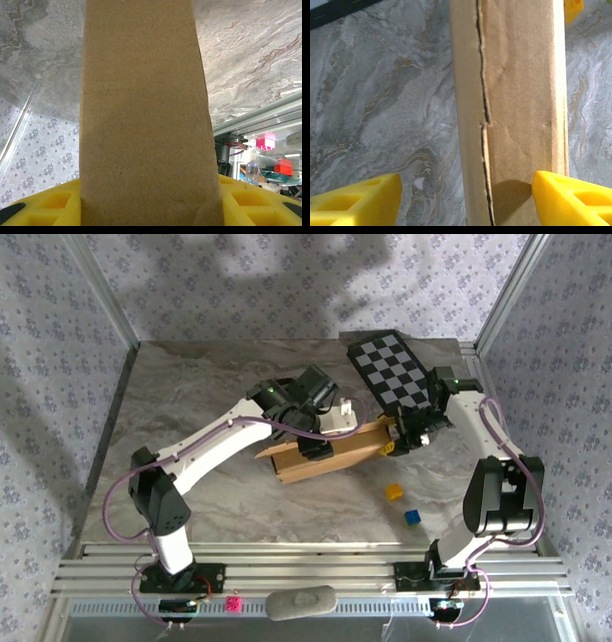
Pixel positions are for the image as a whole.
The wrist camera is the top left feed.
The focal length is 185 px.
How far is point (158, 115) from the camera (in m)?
0.072
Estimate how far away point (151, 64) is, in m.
0.077
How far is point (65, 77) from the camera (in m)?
0.388
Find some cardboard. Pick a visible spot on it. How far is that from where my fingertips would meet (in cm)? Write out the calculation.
Where the fingertips would meet: at (153, 182), depth ≈ 9.3 cm
Cardboard: at (143, 118), depth ≈ 7.2 cm
Ahead = object depth - fingertip depth = 7.2 - 9.3 = -2.1 cm
Right of the fingertips ≈ -0.4 cm
Down from the fingertips ≈ -3.3 cm
Distance = sqrt(ahead^2 + right^2 + down^2) = sqrt((-2.1)^2 + (-0.4)^2 + (-3.3)^2) = 3.9 cm
